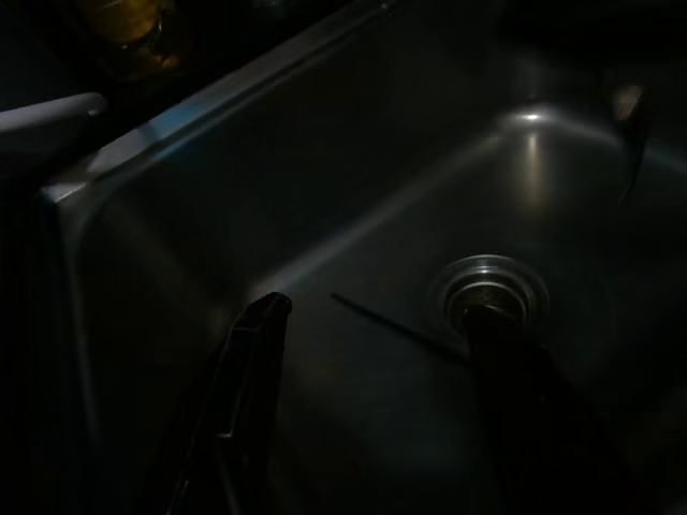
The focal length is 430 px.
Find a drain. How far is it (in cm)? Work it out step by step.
Location: (499, 283)
Edge pixels: (433, 318), (538, 276)
Span in the image = √((538 − 433)² + (318 − 276)²) = 113 px
Physical span ≈ 10.5 cm
Distance = focal length × physical span ÷ span in the image = 430 × 10.5 ÷ 113 = 40.0 cm
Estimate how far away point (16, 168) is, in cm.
29.8
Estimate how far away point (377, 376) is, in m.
0.376
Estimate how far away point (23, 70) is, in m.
0.280
